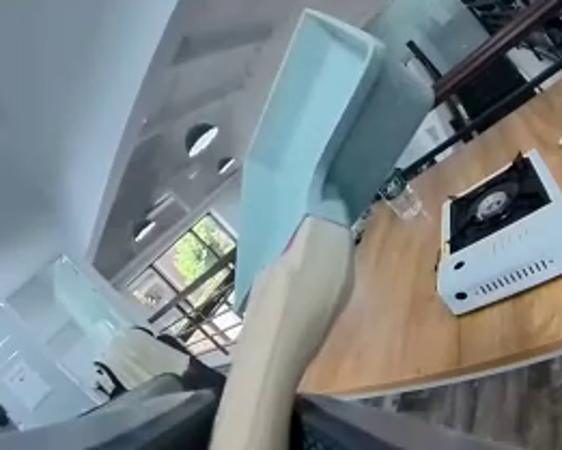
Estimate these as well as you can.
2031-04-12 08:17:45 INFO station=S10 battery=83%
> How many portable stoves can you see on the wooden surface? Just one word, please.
One
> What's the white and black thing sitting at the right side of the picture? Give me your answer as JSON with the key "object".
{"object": "portable gas stove"}
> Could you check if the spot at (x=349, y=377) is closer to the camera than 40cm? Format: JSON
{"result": false}
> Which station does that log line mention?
Station S10
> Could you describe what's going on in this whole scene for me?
The tilted view shows an indoor room with a wooden tabletop and a window letting in daylight. A pale blue, box-like piece with a beige part below it rises through the middle of the picture. There are round lights on the ceiling and dark railings or furniture frames in the background.
